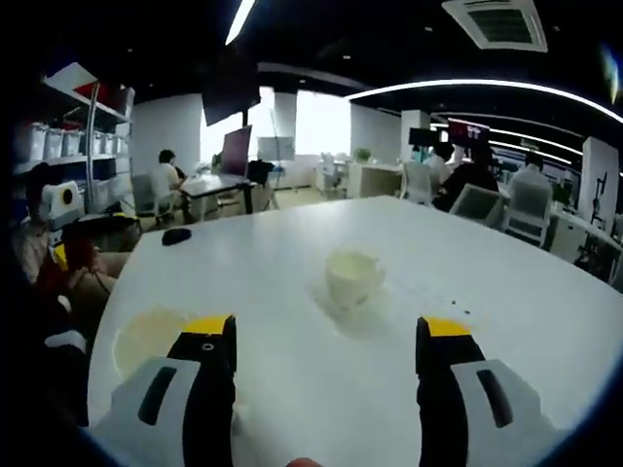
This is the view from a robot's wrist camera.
(1) Width across the thin white paper cup, please. Report lengths in millimetres.
Solution: roughly 81mm
